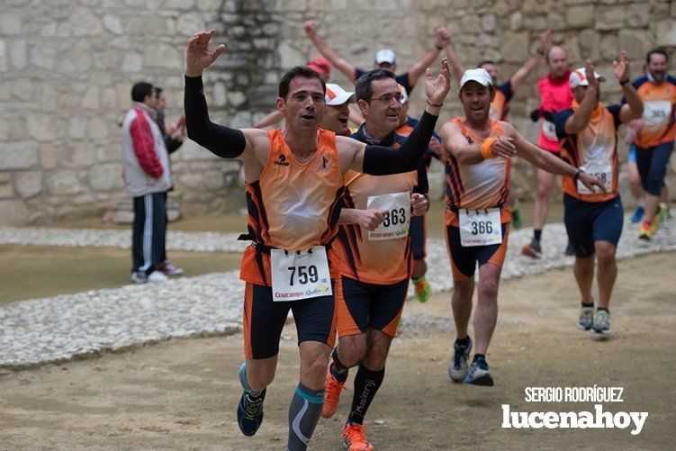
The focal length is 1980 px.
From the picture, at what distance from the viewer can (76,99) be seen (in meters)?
27.6

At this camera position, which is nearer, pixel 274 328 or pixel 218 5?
pixel 274 328

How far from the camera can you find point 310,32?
1873cm

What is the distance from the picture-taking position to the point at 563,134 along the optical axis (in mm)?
14888

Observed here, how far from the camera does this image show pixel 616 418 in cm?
1048

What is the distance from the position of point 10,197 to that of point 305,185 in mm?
18381

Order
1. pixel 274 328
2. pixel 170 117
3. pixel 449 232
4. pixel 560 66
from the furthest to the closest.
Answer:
pixel 170 117 > pixel 560 66 > pixel 449 232 > pixel 274 328

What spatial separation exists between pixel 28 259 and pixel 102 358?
8208 millimetres

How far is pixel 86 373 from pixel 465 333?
8.16 ft

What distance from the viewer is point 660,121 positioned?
2267 centimetres

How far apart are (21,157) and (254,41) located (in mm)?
4521

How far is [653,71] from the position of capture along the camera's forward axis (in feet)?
74.8

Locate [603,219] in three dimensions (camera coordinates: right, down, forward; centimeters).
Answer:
(193, -5, 1440)

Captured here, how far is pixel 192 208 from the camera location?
29.8 meters

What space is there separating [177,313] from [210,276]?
306 centimetres

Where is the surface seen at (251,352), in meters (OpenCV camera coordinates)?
(-0.40, 0.59, 9.28)

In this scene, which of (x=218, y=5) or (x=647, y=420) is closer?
(x=647, y=420)

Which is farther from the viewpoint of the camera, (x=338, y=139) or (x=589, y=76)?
(x=589, y=76)

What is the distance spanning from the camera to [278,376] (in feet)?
42.2

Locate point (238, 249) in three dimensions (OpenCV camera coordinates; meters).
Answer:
(-1.15, 0.28, 23.11)

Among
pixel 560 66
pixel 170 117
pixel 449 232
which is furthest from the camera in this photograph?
pixel 170 117

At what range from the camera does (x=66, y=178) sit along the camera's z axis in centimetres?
2770

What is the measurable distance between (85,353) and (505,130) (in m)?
3.39
